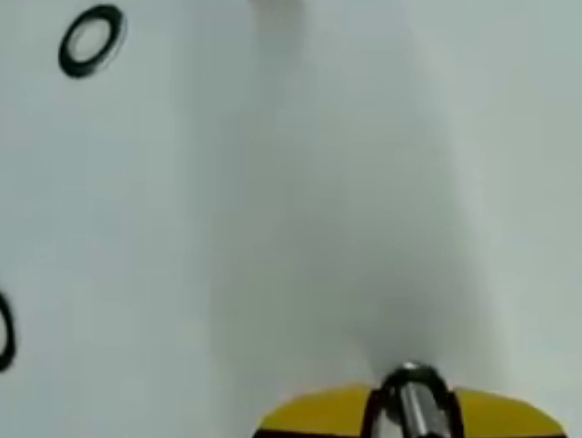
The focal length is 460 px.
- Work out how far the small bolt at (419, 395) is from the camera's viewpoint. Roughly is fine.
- roughly 12 cm
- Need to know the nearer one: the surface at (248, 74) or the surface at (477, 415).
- the surface at (477, 415)
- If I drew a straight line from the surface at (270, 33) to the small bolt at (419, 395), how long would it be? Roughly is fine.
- roughly 13 cm
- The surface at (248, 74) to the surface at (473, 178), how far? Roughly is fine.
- roughly 9 cm
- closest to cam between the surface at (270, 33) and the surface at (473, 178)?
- the surface at (473, 178)
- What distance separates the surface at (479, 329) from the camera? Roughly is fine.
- roughly 13 cm
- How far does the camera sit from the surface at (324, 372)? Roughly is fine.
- roughly 14 cm
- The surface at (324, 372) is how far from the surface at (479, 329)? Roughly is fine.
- roughly 5 cm
